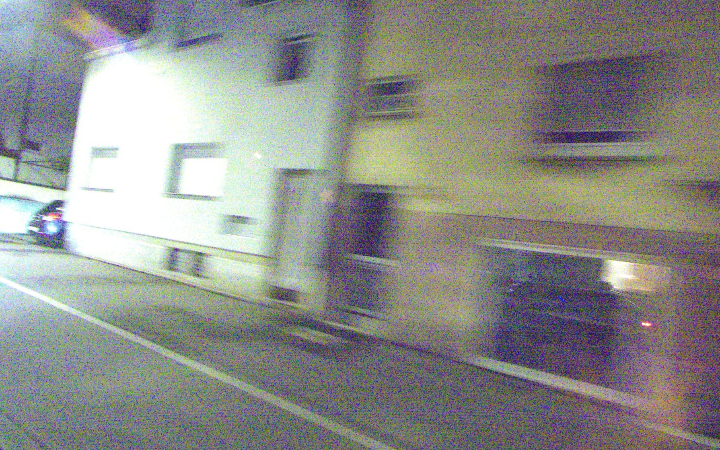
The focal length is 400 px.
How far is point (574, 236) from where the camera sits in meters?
4.82

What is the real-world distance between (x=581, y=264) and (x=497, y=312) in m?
1.15

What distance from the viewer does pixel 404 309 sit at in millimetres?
5781

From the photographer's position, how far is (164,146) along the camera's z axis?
9.21 meters

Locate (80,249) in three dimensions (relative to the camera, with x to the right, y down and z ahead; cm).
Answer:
(-768, 66, 1094)

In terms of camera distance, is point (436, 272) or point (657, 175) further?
point (436, 272)

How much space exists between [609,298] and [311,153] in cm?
485

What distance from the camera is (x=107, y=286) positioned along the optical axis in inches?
279

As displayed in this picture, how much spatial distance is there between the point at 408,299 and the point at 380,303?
0.70 m

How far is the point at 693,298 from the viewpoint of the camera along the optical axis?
4174 millimetres

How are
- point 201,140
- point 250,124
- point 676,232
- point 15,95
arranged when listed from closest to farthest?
point 676,232 < point 250,124 < point 201,140 < point 15,95

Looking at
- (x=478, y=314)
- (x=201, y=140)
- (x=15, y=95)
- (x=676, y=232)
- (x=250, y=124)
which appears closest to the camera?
(x=676, y=232)

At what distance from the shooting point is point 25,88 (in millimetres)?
18423

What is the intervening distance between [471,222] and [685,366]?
274 cm

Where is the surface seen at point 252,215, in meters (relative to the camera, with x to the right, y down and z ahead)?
(-2.02, -0.17, 7.50)

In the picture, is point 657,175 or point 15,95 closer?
point 657,175

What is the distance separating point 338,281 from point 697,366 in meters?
4.63

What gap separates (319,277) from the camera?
6.54 metres

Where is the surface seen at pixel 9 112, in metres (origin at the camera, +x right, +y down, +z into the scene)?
(-15.91, -4.90, 18.24)

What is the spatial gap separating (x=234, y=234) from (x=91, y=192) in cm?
567

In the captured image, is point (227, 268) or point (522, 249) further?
point (227, 268)

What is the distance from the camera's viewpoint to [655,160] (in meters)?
4.50

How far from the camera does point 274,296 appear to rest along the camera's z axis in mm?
7375
